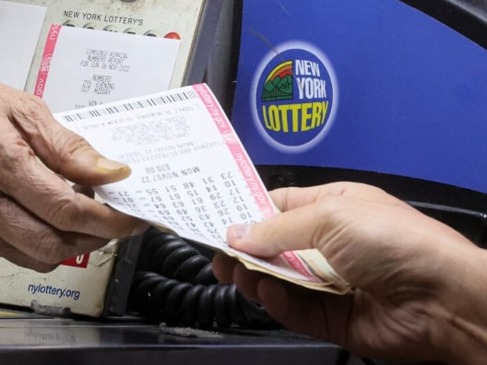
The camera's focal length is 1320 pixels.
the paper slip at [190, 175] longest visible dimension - 152 mm
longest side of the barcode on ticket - 70 mm
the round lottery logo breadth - 69 mm
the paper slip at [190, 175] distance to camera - 635 mm
